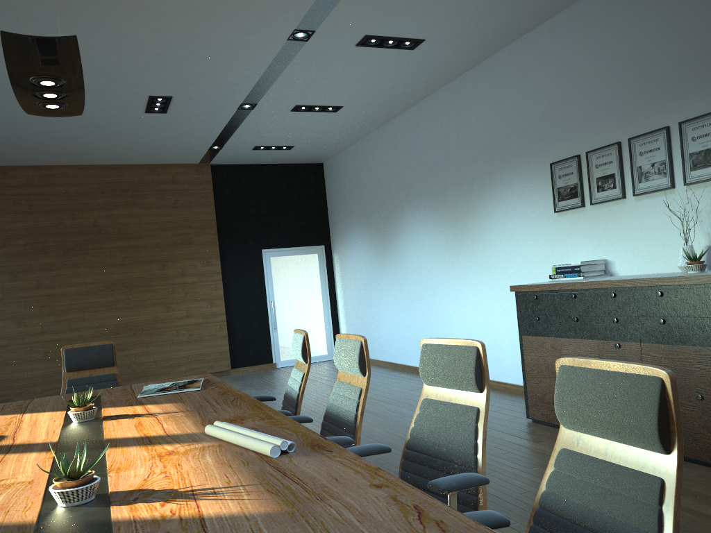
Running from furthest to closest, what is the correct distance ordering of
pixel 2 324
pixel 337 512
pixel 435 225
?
1. pixel 2 324
2. pixel 435 225
3. pixel 337 512

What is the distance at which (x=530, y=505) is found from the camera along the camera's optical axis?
11.8 ft

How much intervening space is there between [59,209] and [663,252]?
28.5 ft

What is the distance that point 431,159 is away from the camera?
8038mm

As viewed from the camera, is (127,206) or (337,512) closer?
(337,512)

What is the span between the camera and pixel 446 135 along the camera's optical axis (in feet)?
25.2

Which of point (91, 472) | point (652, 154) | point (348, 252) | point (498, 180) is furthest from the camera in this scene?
point (348, 252)

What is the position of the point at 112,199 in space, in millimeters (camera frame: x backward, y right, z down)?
(-10048, -3964, -1559)

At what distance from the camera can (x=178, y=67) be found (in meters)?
6.16

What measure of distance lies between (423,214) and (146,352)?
5179mm

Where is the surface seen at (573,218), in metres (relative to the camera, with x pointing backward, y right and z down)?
(-5.81, 2.06, -0.72)

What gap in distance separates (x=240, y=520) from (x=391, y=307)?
7.98 meters

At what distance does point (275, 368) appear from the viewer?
1108 centimetres

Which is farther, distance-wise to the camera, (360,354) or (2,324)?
(2,324)

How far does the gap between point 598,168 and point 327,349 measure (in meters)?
7.01

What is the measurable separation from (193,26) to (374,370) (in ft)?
19.3

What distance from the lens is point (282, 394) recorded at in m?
8.26

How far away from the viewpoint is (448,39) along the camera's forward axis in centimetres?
610

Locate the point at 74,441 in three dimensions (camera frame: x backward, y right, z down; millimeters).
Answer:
(-2815, -1285, 669)

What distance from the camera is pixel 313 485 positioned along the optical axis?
184cm

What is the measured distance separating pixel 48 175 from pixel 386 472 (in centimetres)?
953

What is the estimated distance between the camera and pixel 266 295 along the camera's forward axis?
438 inches
